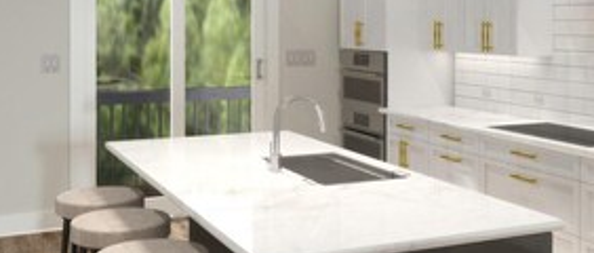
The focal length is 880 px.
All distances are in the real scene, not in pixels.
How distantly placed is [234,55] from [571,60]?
8.56ft

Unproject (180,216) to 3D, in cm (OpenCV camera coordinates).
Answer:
(-87, 67, 665)

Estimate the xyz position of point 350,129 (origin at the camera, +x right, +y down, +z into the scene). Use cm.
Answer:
(40, 2, 656)

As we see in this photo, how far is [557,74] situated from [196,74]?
2.64 metres

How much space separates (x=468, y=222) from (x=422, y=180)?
710 millimetres

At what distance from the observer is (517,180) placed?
4.61m

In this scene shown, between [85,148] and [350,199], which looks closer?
[350,199]

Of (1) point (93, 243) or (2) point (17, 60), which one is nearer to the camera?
(1) point (93, 243)

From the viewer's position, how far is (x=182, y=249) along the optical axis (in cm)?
326

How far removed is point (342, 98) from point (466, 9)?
60.3 inches

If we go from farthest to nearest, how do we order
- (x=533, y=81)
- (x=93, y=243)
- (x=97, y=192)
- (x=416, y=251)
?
1. (x=533, y=81)
2. (x=97, y=192)
3. (x=93, y=243)
4. (x=416, y=251)

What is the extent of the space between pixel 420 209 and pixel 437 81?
3397 mm

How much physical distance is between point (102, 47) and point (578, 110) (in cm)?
324

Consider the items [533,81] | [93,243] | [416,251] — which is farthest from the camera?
[533,81]

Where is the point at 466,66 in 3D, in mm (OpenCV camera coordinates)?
(1168, -414, 6019)

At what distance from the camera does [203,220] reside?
2.74 meters

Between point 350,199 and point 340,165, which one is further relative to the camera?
point 340,165

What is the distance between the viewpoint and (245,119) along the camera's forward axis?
6.68 metres

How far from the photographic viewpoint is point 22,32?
19.5 feet

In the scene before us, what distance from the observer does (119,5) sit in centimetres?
621

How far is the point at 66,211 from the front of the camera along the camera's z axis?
4.18 metres

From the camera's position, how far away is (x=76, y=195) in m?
4.27

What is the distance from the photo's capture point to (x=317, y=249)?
2.33m
